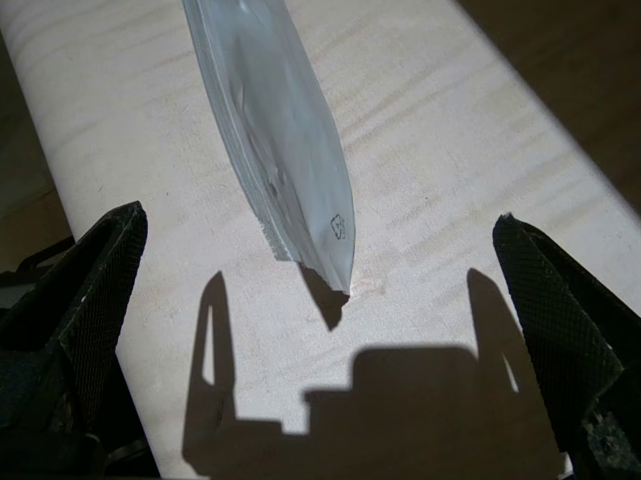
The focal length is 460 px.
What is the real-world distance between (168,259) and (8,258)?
1.095m

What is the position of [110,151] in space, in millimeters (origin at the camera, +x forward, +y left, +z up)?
(207, 97, 41)

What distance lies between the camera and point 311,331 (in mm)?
178

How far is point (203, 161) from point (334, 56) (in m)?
0.076

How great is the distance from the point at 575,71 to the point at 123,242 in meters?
0.193

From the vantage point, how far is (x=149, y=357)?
7.14 inches

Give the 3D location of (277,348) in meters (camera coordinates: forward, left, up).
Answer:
(0.177, 0.016, -0.041)

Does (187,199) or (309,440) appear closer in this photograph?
(309,440)

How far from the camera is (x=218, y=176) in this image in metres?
0.198

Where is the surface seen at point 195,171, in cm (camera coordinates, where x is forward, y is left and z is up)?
(20.0, 5.5, 3.1)

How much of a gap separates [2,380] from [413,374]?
0.450ft

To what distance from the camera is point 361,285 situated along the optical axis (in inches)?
7.11

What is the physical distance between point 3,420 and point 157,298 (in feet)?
0.431

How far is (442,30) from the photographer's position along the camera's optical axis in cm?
20.8

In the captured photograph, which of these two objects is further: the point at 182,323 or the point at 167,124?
the point at 167,124

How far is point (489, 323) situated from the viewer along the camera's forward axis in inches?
6.84

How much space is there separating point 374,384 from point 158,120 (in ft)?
0.488

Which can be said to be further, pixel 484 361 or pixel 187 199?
pixel 187 199

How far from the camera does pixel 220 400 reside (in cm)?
17.4

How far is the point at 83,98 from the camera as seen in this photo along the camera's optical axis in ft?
0.709

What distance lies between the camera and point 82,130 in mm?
212
